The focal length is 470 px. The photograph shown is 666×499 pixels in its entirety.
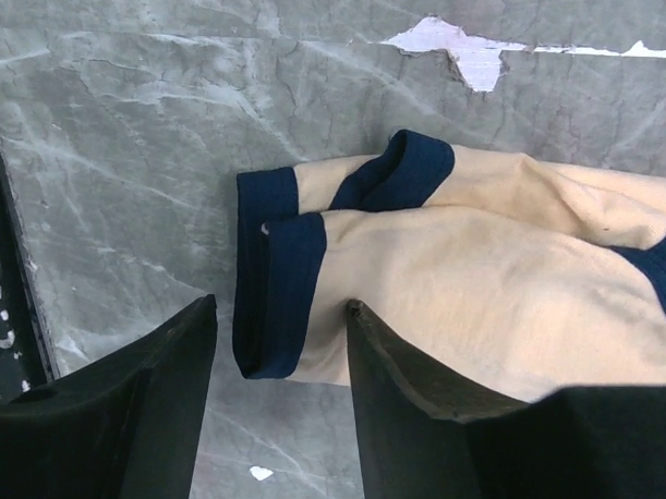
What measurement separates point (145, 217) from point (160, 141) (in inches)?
0.95

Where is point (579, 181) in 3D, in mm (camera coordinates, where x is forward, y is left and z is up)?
(140, -70, 20)

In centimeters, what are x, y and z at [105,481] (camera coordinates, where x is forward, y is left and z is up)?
(6.3, 3.2, -3.2)

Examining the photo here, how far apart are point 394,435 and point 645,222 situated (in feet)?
0.363

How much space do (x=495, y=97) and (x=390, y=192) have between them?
0.125 ft

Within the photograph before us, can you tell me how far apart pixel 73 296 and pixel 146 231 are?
0.035 m

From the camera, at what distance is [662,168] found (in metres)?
0.150

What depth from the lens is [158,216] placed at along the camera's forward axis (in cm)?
13.6

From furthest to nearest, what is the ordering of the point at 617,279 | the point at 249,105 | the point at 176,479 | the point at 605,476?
the point at 617,279 > the point at 249,105 > the point at 176,479 > the point at 605,476

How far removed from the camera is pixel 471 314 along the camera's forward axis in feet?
0.478

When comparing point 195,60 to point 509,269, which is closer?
point 195,60

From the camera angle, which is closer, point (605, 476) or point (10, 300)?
point (605, 476)

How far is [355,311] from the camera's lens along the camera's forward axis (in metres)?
0.129

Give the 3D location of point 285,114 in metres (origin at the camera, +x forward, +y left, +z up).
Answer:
(0.127, 0.013, 0.036)

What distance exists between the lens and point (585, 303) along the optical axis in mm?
147

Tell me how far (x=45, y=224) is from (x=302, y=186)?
3.04 inches

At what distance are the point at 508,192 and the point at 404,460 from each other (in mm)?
92

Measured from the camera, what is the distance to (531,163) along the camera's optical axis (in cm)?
13.7

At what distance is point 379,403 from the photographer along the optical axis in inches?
3.44

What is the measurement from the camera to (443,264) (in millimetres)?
139

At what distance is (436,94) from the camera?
12.9 cm

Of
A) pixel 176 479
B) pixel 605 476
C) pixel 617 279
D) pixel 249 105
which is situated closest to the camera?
pixel 605 476
